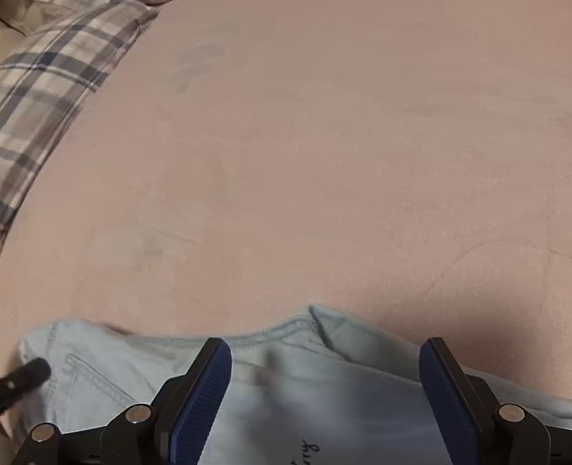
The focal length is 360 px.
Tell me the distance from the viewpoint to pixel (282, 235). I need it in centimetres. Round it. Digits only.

21

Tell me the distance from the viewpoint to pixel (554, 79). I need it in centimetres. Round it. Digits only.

18

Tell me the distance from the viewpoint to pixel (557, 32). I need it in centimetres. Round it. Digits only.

20

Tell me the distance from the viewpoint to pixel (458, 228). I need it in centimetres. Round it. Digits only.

17

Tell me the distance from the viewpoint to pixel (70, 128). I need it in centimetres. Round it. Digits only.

50

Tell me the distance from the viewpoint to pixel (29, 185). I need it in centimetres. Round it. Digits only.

47

